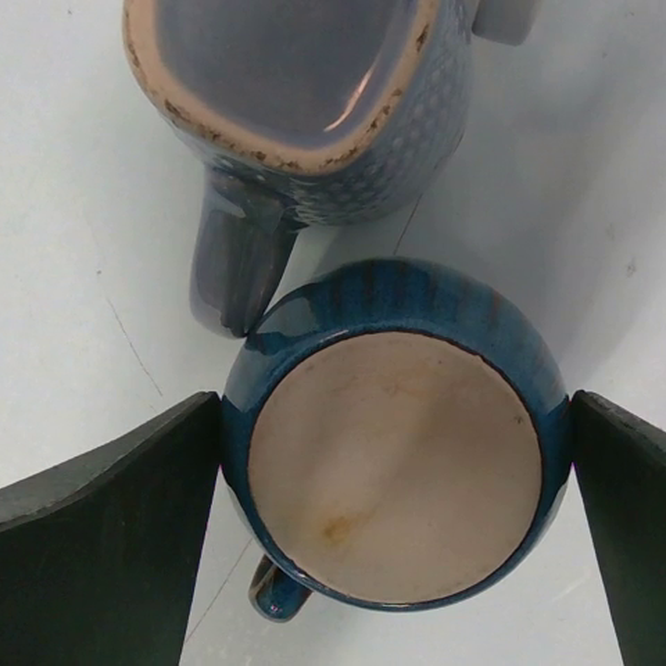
If the picture were mirrored horizontally, on which side of the grey-blue textured mug at (292, 83) would the dark blue mug at (396, 465) show up, right or left?
Left.
Which is nearer the right edge of the frame, the dark blue mug at (396, 465) or the grey-blue textured mug at (292, 83)?
The dark blue mug.
With one ping from a sonar on the camera, would it pick up the echo off the grey-blue textured mug at (292, 83) before the one off the dark blue mug at (396, 465)?
Yes.
If the grey-blue textured mug at (292, 83) were put where the dark blue mug at (396, 465) is and the dark blue mug at (396, 465) where the grey-blue textured mug at (292, 83) is, would the dark blue mug at (396, 465) be moving toward the camera?
Yes.
